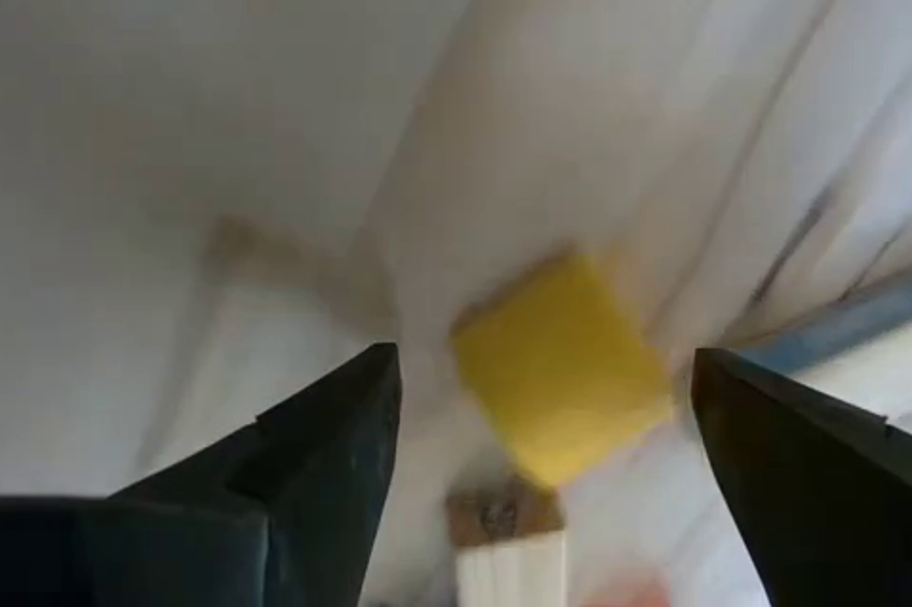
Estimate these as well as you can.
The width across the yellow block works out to three centimetres.
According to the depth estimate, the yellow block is ten centimetres from the camera.
